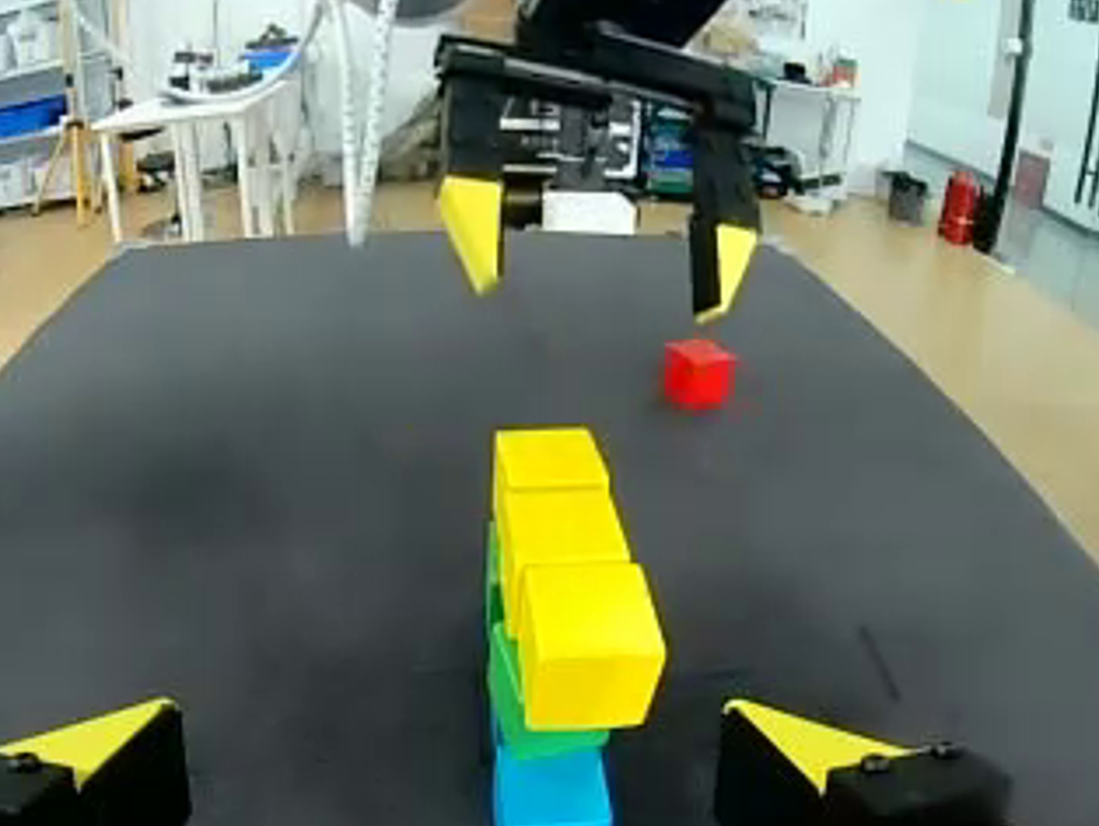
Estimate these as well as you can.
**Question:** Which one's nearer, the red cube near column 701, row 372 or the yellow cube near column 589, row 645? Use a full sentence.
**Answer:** In this photo, of the red cube near column 701, row 372 and the yellow cube near column 589, row 645, the one closer to the camera is the yellow cube.

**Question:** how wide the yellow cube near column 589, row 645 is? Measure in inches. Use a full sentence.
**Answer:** The yellow cube near column 589, row 645 is approximately 1.3 inches in width.

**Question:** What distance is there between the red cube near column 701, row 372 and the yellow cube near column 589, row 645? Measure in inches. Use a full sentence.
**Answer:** Going straight from the red cube near column 701, row 372 to the yellow cube near column 589, row 645 covers 11.5 inches.

